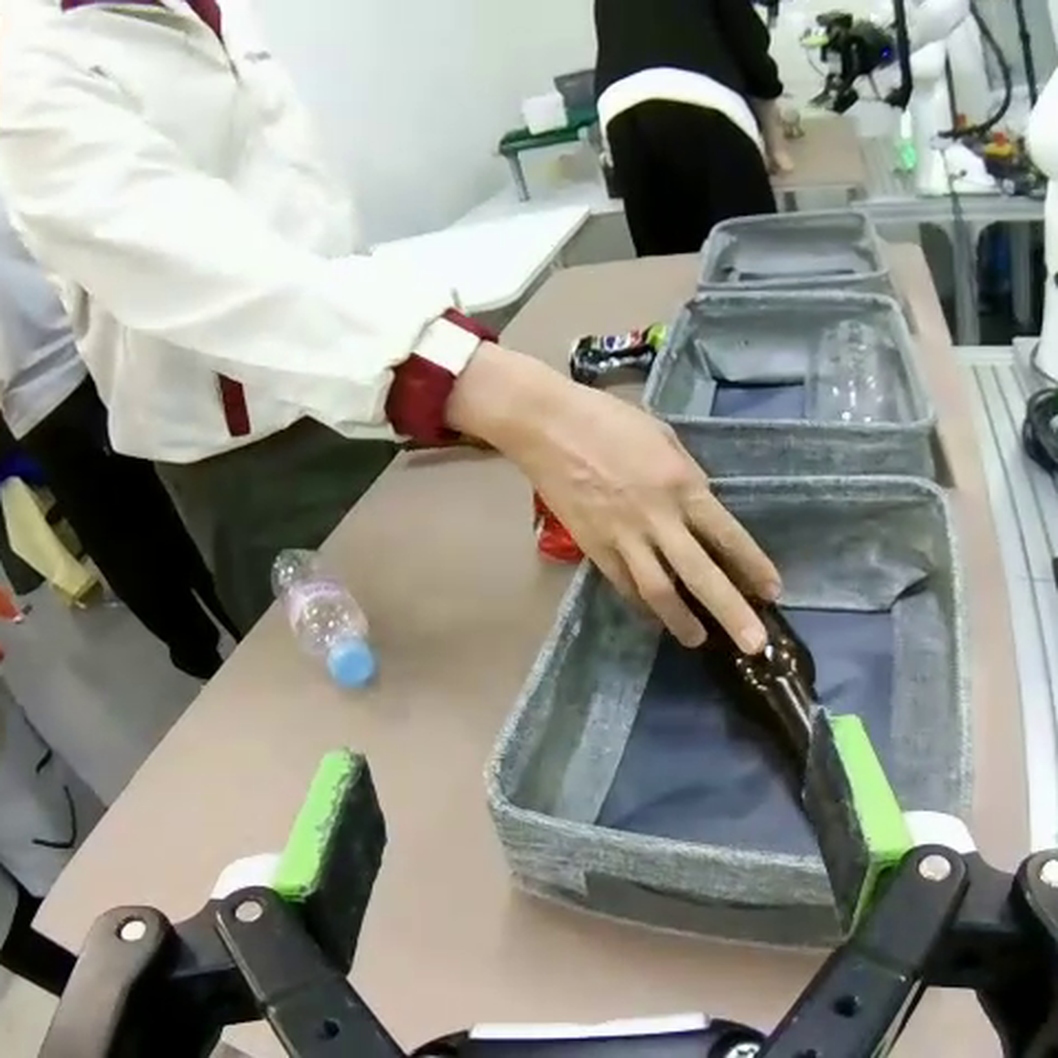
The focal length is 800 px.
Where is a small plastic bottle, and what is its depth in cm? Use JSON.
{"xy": [327, 618], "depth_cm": 59.0}
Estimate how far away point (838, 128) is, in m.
2.231
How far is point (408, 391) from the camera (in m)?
0.460
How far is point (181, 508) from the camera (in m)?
0.893
